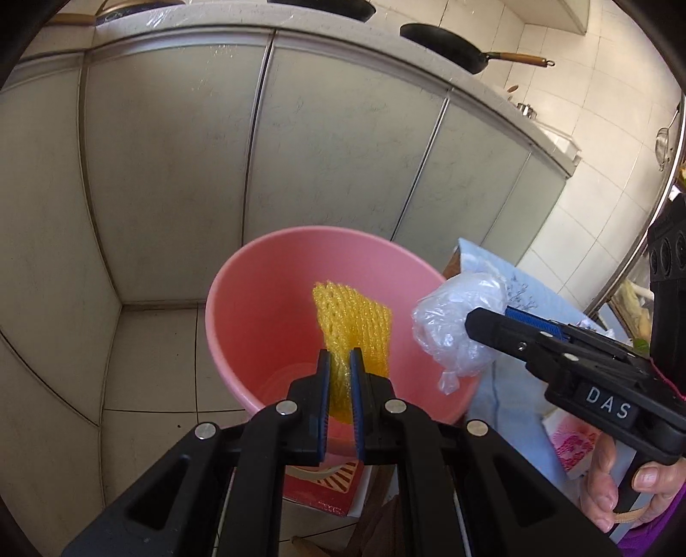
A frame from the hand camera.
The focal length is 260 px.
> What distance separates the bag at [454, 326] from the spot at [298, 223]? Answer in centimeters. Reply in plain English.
Straight-line distance, the bag at [454, 326] to the spot at [298, 223]: 52 cm.
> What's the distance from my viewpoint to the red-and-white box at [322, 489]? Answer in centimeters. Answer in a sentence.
Relative to the camera, the red-and-white box at [322, 489] sits at a depth of 28 cm.
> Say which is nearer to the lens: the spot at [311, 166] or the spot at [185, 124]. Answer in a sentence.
When the spot at [311, 166] and the spot at [185, 124] are compared by distance to the camera, the closer is the spot at [185, 124].
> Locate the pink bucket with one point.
[257, 300]
